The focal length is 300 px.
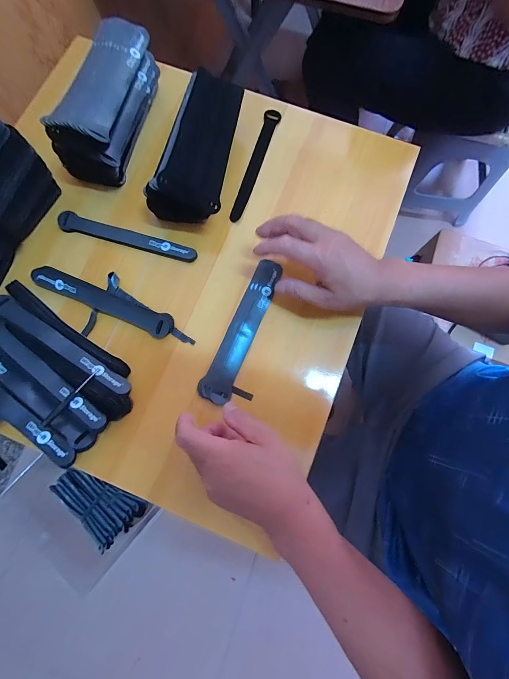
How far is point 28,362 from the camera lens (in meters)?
0.35

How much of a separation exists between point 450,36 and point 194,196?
620mm

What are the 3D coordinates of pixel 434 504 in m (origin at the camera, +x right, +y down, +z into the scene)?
(0.184, 0.169, 0.304)

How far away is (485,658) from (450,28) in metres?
0.89

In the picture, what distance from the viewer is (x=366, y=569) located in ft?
0.87

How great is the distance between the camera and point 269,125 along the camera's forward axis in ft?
1.53

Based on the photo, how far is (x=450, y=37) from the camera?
21.92 inches

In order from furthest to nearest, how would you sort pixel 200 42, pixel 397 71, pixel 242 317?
pixel 200 42
pixel 397 71
pixel 242 317

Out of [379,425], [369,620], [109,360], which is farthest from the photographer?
[379,425]

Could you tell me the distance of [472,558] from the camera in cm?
23.7

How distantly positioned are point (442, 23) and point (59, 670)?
1.57m

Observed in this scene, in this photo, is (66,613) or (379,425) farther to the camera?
(66,613)

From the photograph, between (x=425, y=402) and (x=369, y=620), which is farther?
(x=425, y=402)

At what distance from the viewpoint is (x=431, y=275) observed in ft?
1.10

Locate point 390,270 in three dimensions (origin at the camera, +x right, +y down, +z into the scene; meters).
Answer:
(0.153, -0.077, 0.333)

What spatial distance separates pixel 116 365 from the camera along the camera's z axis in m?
0.36

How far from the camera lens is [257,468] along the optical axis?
0.27 meters

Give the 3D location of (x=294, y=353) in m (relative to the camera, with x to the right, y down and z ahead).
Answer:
(0.120, 0.043, 0.900)

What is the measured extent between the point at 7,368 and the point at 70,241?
18.7 cm

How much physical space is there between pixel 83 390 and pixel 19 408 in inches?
2.96

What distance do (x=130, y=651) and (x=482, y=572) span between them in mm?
894

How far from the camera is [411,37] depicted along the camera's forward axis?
0.56m

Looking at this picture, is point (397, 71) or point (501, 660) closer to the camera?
point (501, 660)
